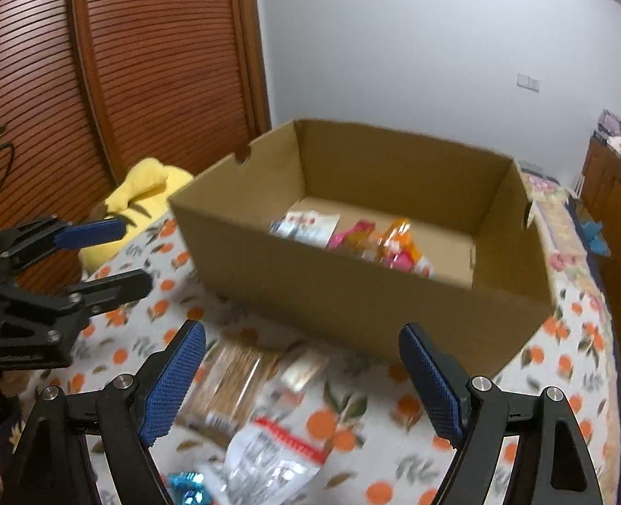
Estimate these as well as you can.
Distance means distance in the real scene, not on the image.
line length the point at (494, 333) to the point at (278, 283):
16 centimetres.
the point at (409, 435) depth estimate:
18 centimetres.
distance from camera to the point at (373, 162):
36 centimetres.
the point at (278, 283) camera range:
22 centimetres.
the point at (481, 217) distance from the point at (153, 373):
38 centimetres.
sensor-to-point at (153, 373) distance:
7 centimetres.
